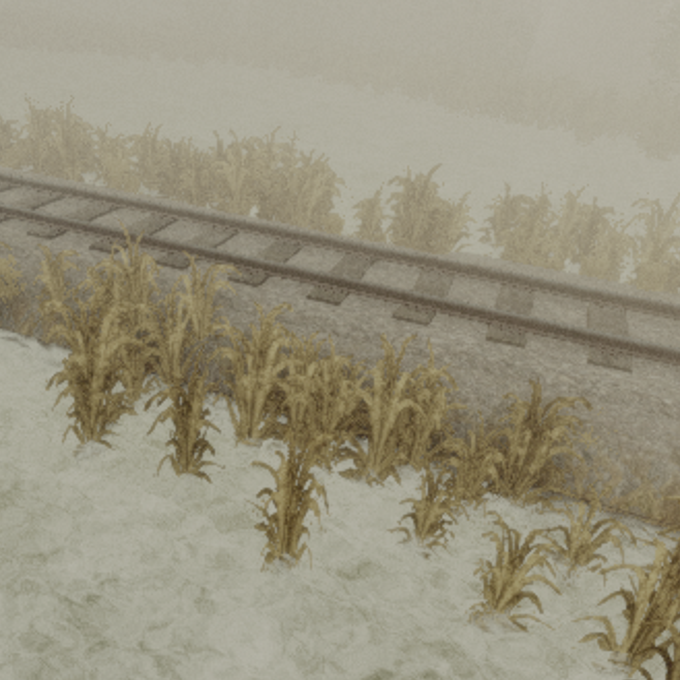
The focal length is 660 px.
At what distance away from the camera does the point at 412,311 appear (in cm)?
932

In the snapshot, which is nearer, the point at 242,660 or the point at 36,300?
the point at 242,660

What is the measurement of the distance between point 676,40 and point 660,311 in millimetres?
21354

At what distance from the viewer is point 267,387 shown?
7.19m

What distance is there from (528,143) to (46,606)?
25302mm

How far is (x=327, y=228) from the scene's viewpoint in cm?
1255

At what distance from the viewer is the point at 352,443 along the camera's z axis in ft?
23.2

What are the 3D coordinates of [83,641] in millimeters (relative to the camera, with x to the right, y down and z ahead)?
(-2179, 2572, 5159)

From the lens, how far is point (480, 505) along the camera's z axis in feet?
24.3

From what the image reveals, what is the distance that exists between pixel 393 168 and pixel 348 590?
690 inches

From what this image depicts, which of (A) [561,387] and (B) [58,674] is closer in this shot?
(B) [58,674]

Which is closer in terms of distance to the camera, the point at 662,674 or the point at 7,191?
the point at 662,674

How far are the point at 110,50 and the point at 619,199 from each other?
31.1 meters

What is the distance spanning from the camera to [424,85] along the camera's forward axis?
3266 cm

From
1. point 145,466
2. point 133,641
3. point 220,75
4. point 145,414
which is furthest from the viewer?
point 220,75

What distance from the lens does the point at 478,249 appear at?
51.6ft

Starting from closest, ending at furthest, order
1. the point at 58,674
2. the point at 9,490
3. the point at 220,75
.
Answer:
the point at 58,674
the point at 9,490
the point at 220,75

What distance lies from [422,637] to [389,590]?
22.3 inches

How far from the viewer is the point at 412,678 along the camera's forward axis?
5.44 metres

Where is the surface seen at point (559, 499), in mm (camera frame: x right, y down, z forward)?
(2187, 1666, 7081)

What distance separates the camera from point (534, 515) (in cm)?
731
